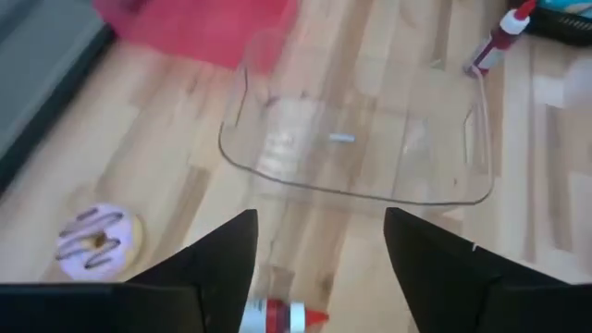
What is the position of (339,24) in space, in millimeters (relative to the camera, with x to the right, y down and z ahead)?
(66, -234, 481)

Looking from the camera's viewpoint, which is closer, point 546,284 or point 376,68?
point 546,284

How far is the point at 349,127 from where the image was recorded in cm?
40.8

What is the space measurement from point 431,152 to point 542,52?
28.0 cm

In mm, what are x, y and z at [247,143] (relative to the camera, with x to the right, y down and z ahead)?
(-66, -34, 392)

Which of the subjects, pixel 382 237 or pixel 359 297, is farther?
pixel 382 237

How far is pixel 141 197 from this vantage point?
35.9cm

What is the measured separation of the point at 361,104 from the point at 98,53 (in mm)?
388

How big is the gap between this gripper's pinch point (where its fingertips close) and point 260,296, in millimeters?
248

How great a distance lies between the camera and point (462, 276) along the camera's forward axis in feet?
0.214

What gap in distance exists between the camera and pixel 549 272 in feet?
1.127

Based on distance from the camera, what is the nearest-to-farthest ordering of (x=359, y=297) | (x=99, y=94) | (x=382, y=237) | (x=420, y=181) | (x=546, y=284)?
1. (x=546, y=284)
2. (x=359, y=297)
3. (x=382, y=237)
4. (x=420, y=181)
5. (x=99, y=94)

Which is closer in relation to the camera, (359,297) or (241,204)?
(359,297)

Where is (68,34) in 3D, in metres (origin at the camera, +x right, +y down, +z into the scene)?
(-0.340, -0.200, 0.440)

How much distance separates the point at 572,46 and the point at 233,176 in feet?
1.881

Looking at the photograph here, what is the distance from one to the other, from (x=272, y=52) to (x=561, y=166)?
0.428 m

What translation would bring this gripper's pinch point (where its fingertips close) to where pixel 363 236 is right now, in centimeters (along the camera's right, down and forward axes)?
(6.6, 5.9, 24.2)

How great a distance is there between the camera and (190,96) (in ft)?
1.369

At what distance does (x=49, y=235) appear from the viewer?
338 mm

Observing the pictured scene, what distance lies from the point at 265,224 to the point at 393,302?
0.167m

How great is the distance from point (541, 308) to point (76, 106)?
0.503 m

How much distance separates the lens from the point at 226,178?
0.373 m

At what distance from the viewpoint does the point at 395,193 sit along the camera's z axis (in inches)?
14.70

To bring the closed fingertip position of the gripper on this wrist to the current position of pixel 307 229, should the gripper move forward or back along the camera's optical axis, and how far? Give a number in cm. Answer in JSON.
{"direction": "forward", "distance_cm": 24.3}

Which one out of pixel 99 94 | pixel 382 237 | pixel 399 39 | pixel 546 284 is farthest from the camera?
pixel 399 39

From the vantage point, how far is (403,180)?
0.380 m

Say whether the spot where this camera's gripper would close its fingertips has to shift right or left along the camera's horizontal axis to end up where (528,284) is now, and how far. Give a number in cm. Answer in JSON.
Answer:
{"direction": "right", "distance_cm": 3.4}
